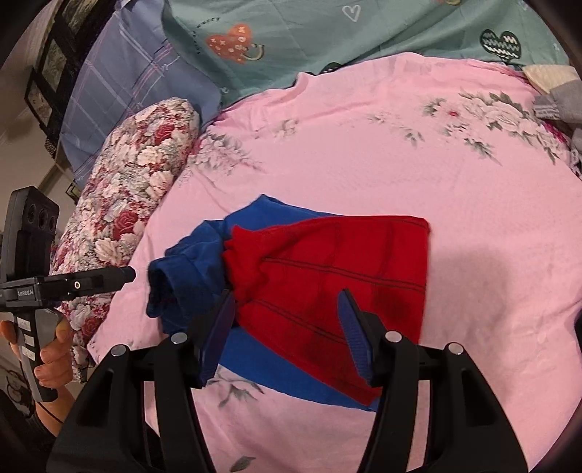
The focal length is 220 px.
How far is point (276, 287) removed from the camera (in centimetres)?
21.2

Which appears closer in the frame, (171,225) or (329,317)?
(329,317)

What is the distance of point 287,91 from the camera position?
452 millimetres

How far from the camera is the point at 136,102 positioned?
60.2cm

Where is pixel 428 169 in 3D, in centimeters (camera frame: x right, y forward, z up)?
(17.2, 22.7, 8.3)

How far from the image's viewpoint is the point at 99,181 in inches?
20.90

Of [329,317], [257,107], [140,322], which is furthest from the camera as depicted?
[257,107]

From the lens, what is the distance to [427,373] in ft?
0.200

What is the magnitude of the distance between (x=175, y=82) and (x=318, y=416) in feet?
2.740

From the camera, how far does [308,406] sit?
0.470 feet

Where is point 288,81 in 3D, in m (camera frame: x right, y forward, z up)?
(0.002, 0.518, 0.435)

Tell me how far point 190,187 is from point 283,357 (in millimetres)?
429

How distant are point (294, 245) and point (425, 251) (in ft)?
0.405

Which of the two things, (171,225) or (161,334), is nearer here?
(161,334)

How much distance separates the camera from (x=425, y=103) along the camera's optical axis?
28.1 centimetres

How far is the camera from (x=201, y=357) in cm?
6.8

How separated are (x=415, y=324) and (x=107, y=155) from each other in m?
0.943
